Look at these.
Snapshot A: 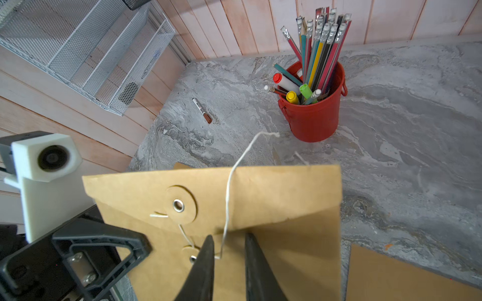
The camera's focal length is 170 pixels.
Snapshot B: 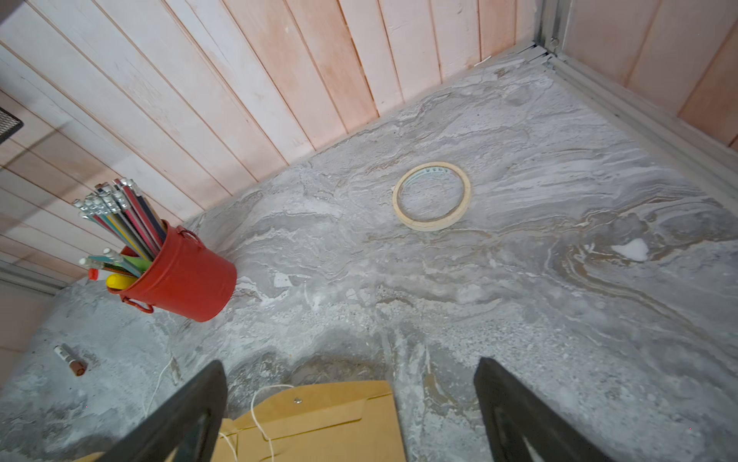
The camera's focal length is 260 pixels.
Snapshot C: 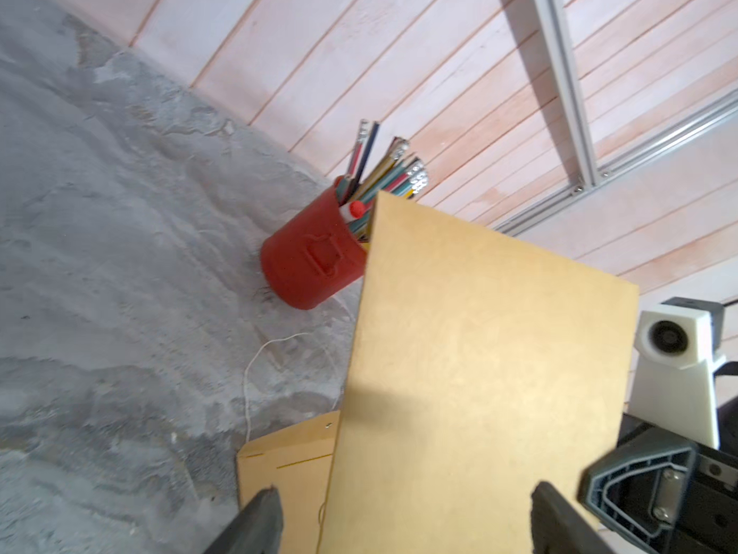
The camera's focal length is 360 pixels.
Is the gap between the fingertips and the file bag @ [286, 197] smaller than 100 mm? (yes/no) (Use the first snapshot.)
Yes.
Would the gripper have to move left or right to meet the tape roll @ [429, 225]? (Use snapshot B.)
right
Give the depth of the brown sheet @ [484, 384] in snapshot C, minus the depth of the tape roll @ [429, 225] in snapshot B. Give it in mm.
-151
